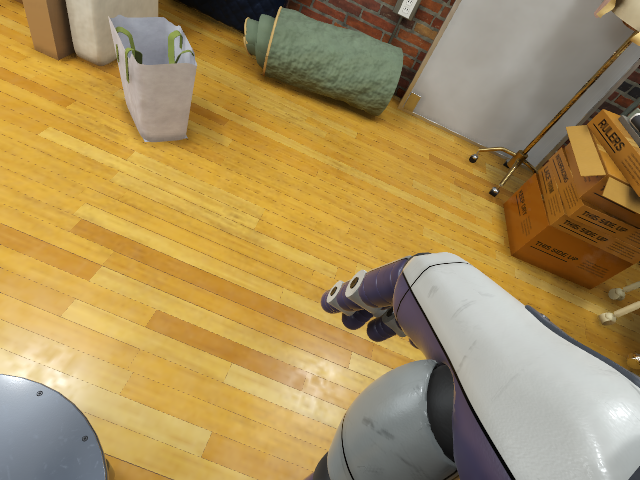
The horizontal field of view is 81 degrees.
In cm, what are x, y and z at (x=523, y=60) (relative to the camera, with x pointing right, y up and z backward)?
(101.6, 89.6, -188.1)

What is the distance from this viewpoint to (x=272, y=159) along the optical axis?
1569 millimetres

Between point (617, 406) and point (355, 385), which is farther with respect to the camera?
point (355, 385)

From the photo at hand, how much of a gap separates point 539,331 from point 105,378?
3.397 feet

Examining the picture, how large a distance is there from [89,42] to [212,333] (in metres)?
1.282

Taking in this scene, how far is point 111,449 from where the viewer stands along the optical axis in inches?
32.39

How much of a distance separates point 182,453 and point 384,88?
1.693 meters

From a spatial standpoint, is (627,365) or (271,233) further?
(627,365)

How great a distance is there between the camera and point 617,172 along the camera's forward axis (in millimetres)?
1361

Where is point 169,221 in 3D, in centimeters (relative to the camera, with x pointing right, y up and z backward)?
(-48.9, 6.0, -122.3)

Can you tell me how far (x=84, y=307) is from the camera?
0.981 m

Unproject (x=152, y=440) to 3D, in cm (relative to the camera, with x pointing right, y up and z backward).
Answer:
(-38.1, -45.6, -85.6)

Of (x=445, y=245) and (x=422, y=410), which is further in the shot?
(x=445, y=245)

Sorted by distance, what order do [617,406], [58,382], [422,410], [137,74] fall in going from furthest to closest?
[137,74], [58,382], [422,410], [617,406]

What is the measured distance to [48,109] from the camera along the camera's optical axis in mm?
1342

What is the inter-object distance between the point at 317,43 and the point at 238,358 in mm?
1451

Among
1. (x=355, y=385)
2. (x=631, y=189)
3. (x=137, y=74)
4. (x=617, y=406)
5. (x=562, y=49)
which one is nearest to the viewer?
(x=617, y=406)

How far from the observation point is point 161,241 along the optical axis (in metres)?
1.170

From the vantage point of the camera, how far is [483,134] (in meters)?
2.175

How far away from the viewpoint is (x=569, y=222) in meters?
1.496

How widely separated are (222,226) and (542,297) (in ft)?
4.410

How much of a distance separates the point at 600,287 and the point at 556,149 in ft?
2.673

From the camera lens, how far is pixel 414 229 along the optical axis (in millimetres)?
1593
